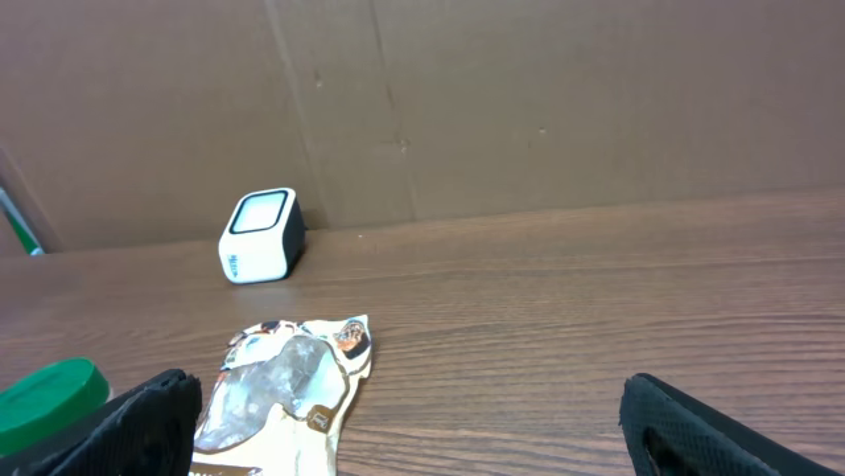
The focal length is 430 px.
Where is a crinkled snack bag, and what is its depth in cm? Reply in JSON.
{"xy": [295, 369], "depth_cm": 35.1}
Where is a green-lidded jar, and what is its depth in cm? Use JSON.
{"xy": [62, 392], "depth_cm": 28.8}
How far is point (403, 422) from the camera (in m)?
0.32
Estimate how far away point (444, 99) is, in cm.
57.5
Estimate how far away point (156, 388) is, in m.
0.08
